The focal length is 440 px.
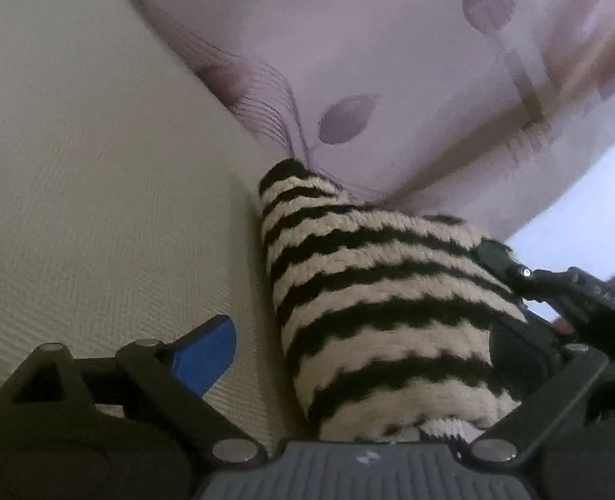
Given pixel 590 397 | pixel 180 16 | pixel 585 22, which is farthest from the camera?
pixel 585 22

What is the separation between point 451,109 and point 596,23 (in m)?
0.238

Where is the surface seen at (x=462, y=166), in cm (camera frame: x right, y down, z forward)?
(20.4, -11.0, 54.5)

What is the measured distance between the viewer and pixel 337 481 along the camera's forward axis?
0.056 m

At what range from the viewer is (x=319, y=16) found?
381mm

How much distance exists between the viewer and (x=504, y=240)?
69.0 cm

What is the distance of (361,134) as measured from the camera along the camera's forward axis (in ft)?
1.653

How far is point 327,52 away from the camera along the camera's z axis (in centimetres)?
41.6

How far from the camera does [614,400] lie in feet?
0.223

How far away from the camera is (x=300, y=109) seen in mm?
459

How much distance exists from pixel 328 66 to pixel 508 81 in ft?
0.778

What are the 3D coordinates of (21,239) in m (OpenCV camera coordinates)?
(-0.102, -0.002, 0.130)

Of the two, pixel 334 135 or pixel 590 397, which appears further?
pixel 334 135

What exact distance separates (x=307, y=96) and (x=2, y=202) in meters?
0.369

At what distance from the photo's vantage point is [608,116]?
0.537m

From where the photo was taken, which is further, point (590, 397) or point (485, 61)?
point (485, 61)

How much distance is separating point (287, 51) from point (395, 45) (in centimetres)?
11.7

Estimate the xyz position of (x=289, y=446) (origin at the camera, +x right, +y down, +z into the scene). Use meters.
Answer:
(-0.004, 0.031, 0.064)

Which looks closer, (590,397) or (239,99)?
(590,397)

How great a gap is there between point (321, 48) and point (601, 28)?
37.8 cm

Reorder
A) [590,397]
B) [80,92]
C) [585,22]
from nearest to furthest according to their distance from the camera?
[590,397] → [80,92] → [585,22]

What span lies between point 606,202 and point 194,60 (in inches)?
30.13

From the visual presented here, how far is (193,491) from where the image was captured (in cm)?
5.6
